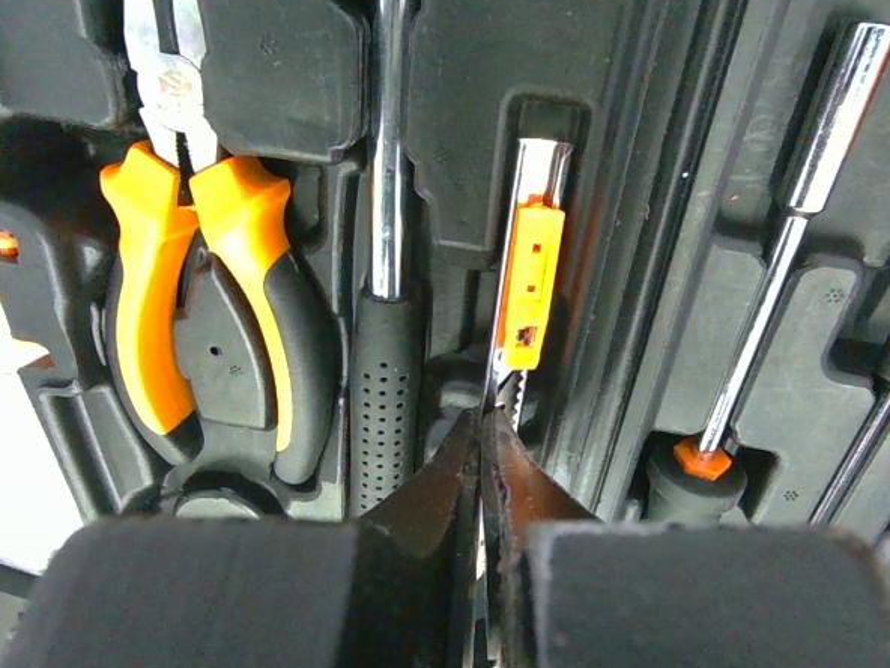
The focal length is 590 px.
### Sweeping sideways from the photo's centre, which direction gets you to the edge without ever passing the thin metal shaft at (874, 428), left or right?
left

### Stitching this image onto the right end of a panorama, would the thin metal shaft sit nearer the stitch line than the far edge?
no

